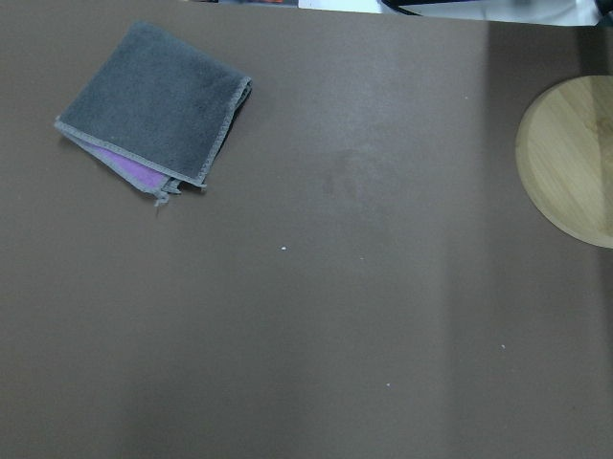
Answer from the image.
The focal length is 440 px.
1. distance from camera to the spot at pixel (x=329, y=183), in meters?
I'd say 0.365 meters.
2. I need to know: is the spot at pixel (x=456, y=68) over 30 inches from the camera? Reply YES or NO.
NO
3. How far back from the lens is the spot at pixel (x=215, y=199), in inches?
The depth is 14.2 inches.
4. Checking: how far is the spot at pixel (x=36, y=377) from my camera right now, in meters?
Looks like 0.329 meters.
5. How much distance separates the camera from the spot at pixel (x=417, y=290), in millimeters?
Around 344 millimeters.
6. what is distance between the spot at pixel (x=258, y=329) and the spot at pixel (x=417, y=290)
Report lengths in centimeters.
12.6 centimeters or so.
